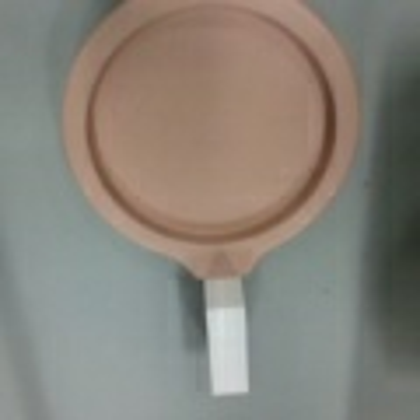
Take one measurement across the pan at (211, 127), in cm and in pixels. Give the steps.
Real size ≈ 11.6 cm
Opposite edges: (89, 197), (330, 197)
Size in the image = 330 - 89 = 241 px
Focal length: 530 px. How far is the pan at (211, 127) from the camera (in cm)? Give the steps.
Depth = focal length * real size / size in the image = 530 * 11.6 / 241 = 25.5 cm
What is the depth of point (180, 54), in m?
0.24
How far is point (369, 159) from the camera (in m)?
0.27
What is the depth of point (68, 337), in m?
0.31
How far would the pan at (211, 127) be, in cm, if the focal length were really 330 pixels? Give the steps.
Depth = focal length * real size / size in the image = 330 * 11.6 / 241 = 15.9 cm
